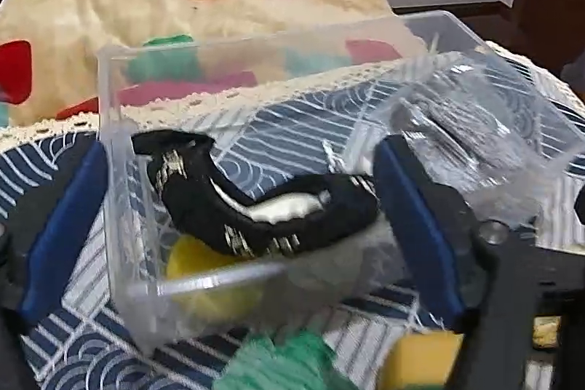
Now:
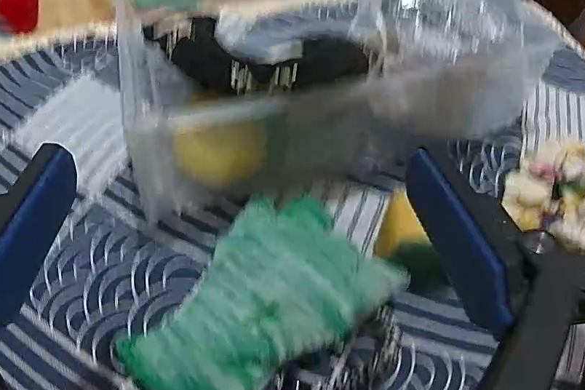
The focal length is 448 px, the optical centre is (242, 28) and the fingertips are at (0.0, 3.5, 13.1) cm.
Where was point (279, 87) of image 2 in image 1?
[276, 252]
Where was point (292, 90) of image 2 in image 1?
[290, 255]
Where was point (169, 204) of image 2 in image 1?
[163, 339]
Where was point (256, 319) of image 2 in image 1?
out of view
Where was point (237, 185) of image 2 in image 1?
[234, 318]
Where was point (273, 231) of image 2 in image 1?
[272, 372]
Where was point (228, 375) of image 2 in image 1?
out of view
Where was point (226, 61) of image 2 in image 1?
[220, 218]
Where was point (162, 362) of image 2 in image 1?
out of view
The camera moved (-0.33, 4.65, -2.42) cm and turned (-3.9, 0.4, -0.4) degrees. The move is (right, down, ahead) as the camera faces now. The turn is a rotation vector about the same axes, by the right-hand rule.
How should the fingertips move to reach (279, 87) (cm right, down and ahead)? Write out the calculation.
Match in image 1: (276, 252)
Lens distortion: too large to triangulate
Depth by eye ≈ 17.7 cm
Right of the camera = (x - centre x) × depth / focal length = (279 - 242) × 17.7 / 448 = 1.5 cm
Down from the camera = (y - centre y) × depth / focal length = (87 - 28) × 17.7 / 448 = 2.3 cm
From the fingertips = (right, down, depth) - fingertips = (1.5, 2.3, 17.7) - (0.0, 3.5, 13.1) = (1.5, -1.2, 4.6) cm
If I closed now, would that point be between the fingertips? no
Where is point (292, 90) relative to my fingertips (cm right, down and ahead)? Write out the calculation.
Match in image 1: (290, 255)
Lens distortion: too large to triangulate
Depth by eye ≈ 17.8 cm
Right of the camera = (x - centre x) × depth / focal length = (292 - 242) × 17.8 / 448 = 2.0 cm
Down from the camera = (y - centre y) × depth / focal length = (90 - 28) × 17.8 / 448 = 2.5 cm
From the fingertips = (right, down, depth) - fingertips = (2.0, 2.5, 17.8) - (0.0, 3.5, 13.1) = (2.0, -1.0, 4.7) cm
If I closed now, would that point be between the fingertips? no
